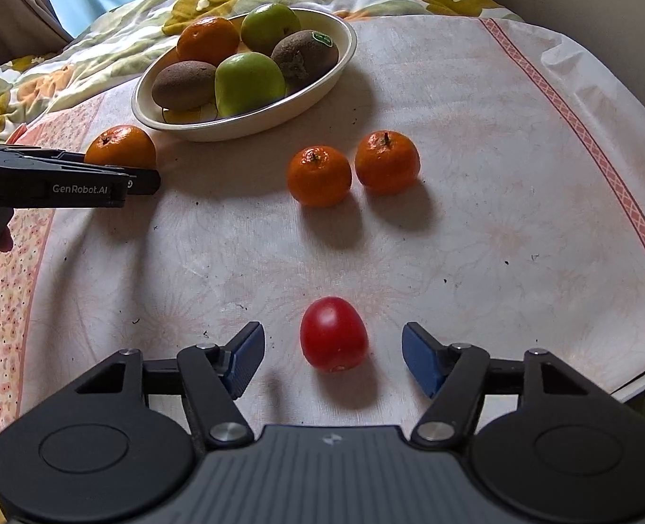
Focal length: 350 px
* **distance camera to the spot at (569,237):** 179 millimetres
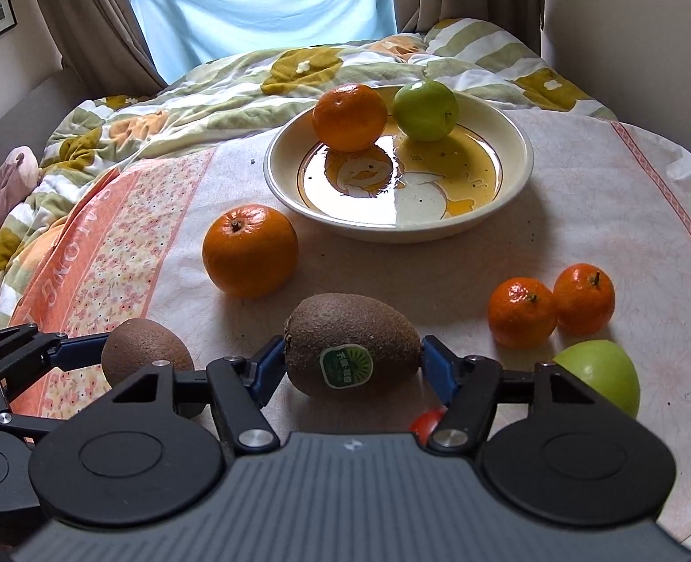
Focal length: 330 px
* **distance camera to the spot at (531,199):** 214 millimetres
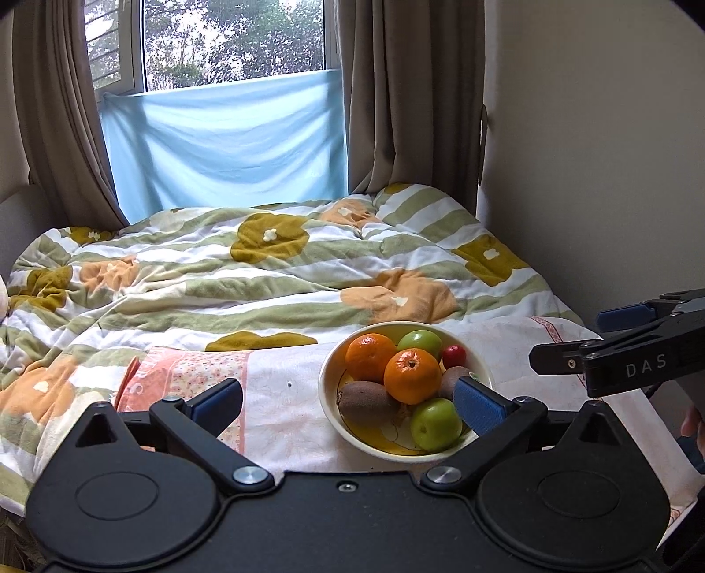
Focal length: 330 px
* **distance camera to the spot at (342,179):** 1511 millimetres
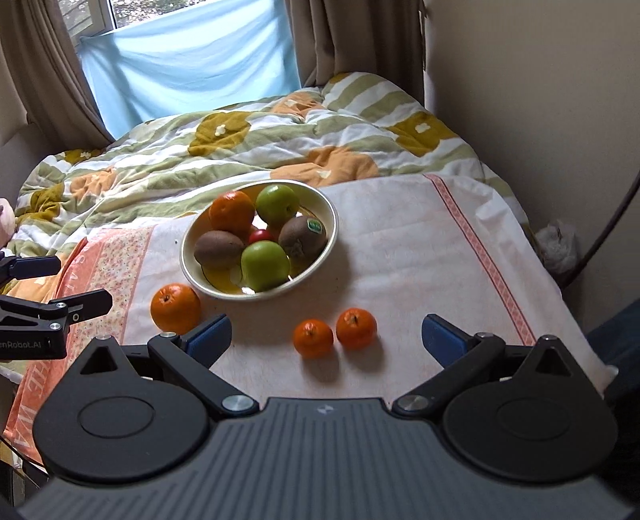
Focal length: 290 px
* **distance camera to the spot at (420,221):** 383 millimetres
